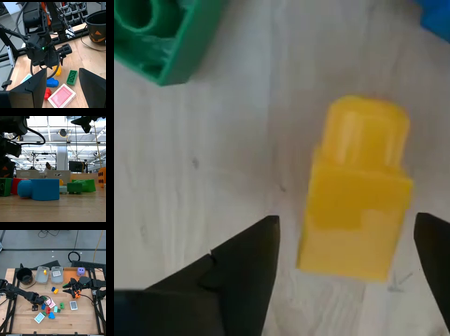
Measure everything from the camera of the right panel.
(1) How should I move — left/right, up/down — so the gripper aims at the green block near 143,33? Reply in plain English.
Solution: 2.4 inches to the left and 2.5 inches up, then it's aligned.
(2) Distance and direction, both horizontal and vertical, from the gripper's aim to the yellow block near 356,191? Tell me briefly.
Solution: 0.0 inches to the right and 0.8 inches up, roughly.
